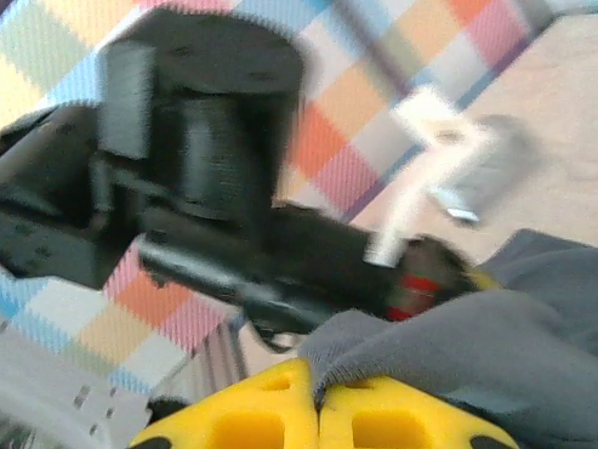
the spot at pixel (528, 13) depth: 0.757 m
the spot at pixel (299, 10) distance to camera: 0.670 m
camera-to-spot at pixel (593, 420) distance: 0.106 m
farther target (the spot at pixel (249, 11), the spot at pixel (191, 126)): the spot at pixel (249, 11)
farther item, the spot at pixel (449, 442) vs the spot at pixel (524, 279): the spot at pixel (524, 279)
the spot at pixel (299, 10) to the spot at pixel (528, 13) dist: 0.390 m
